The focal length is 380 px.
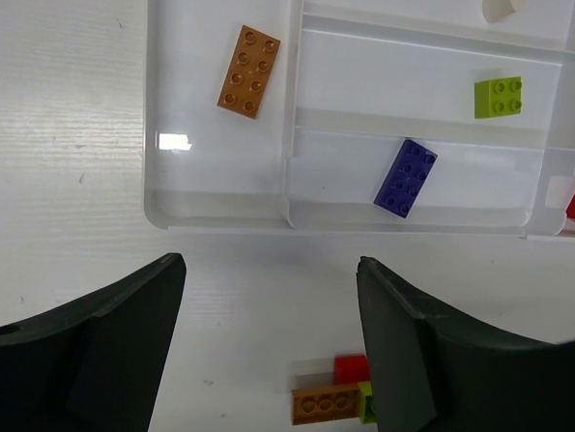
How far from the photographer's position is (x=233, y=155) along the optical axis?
31.3 cm

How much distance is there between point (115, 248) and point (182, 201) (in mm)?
67

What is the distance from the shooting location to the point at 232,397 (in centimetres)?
35.9

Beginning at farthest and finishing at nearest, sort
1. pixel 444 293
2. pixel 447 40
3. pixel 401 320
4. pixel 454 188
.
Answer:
pixel 444 293 → pixel 454 188 → pixel 447 40 → pixel 401 320

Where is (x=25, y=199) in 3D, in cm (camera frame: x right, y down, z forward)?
(-20.3, -1.3, 28.8)

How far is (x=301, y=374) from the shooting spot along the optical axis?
370 mm

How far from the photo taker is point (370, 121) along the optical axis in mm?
330

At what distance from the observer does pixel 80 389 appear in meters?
0.07

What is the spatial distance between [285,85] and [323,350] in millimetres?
247

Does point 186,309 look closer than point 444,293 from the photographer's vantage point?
Yes

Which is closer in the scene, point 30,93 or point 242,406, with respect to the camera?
point 30,93

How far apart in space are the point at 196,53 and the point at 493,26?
0.26 meters

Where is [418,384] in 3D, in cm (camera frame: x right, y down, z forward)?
(2.8, 3.5, 7.9)

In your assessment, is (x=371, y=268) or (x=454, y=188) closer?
(x=371, y=268)

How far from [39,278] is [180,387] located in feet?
0.51

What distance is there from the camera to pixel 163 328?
4.89 inches

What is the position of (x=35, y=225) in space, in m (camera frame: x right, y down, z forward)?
(-0.199, 0.008, 0.293)

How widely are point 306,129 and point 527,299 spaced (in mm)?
305

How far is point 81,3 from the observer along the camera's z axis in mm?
270

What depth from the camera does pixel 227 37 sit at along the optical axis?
29.4 cm

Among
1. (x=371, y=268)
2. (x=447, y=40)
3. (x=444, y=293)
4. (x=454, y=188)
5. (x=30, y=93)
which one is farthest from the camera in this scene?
(x=444, y=293)

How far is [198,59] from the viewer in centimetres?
29.3

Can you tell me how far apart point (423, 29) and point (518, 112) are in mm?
112
